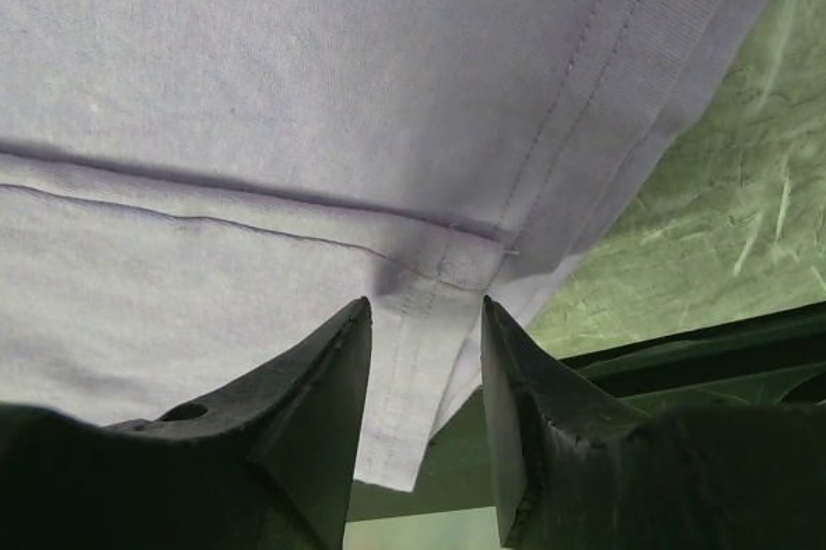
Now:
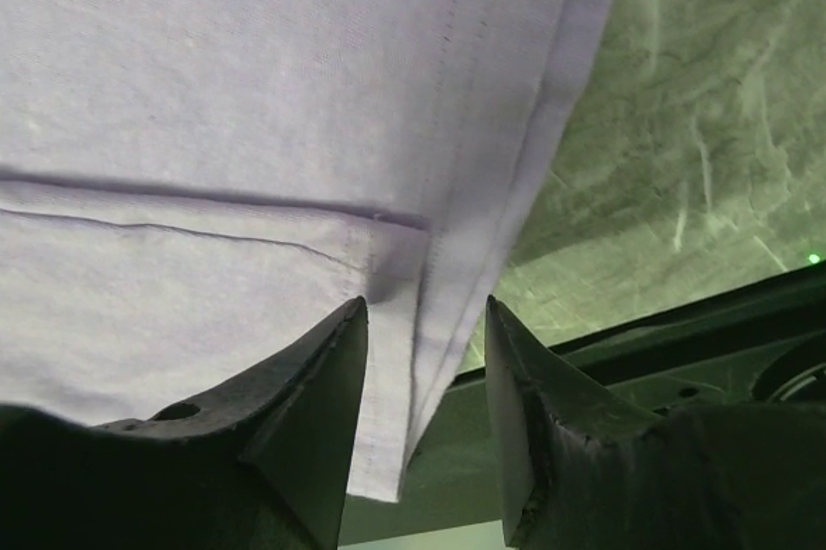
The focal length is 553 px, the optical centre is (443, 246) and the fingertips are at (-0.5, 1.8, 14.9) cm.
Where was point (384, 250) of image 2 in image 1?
[453, 259]
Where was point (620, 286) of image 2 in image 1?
[672, 303]
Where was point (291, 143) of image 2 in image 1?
[378, 148]
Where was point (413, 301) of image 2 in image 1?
[473, 308]
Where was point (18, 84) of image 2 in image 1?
[88, 65]
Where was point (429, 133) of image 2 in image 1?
[527, 150]
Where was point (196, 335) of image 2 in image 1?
[233, 326]
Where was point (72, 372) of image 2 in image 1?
[88, 355]
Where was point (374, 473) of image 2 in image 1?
[393, 464]
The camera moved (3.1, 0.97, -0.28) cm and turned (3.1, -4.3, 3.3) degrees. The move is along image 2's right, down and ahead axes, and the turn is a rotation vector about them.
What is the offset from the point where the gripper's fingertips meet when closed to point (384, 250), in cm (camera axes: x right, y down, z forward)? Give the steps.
Match in image 1: (453, 259)
Lens distortion: small
Without the rotation = (453, 259) rotated by (-3.1, 4.3, -3.3) degrees = (496, 287)
Shift in x = 496 - 384 = 112 px
Pixels from centre = 496 - 443 = 53 px
Depth = (focal length * move right - pixels from centre * move ahead) / shift = (553 * 3.1 - 53 * (-0.28)) / 112 = (1714.3 - (-14.84)) / 112 = 1729.14 / 112 = 15.4 cm
Right of the camera = (x - centre x) * depth / focal length = (384 - 443) * 15.4 / 553 = -1.6 cm
Down from the camera = (y - centre y) * depth / focal length = (250 - 246) * 15.4 / 553 = 0.1 cm
From the fingertips = (right, down, depth) - fingertips = (-1.6, 0.1, 15.4) - (-0.5, 1.8, 14.9) = (-1.1, -1.7, 0.5) cm
Between the fingers? no
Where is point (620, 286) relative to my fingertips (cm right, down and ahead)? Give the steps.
Match in image 1: (672, 303)
Lens distortion: small
Without the rotation = (672, 303) rotated by (-3.1, 4.3, -3.3) degrees = (728, 321)
Shift in x = 728 - 620 = 108 px
Pixels from centre = 728 - 443 = 285 px
Depth = (focal length * move right - pixels from centre * move ahead) / shift = (553 * 3.1 - 285 * (-0.28)) / 108 = (1714.3 - (-79.8)) / 108 = 1794.1 / 108 = 16.6 cm
Right of the camera = (x - centre x) * depth / focal length = (620 - 443) * 16.6 / 553 = 5.3 cm
Down from the camera = (y - centre y) * depth / focal length = (286 - 246) * 16.6 / 553 = 1.2 cm
From the fingertips = (right, down, depth) - fingertips = (5.3, 1.2, 16.6) - (-0.5, 1.8, 14.9) = (5.8, -0.6, 1.7) cm
Between the fingers? no
